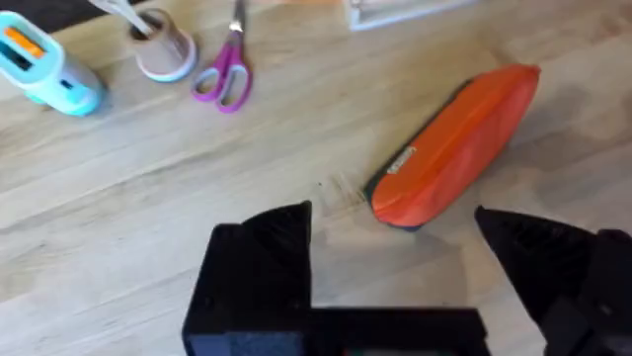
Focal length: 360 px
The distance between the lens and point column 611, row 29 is 18.1 inches.
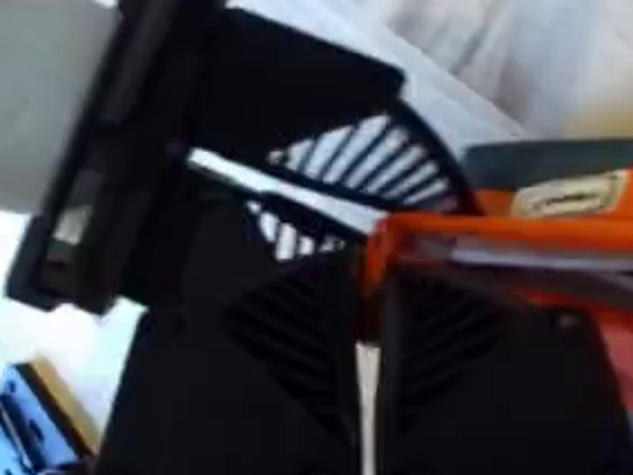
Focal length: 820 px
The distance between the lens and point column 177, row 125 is 8.3 inches.
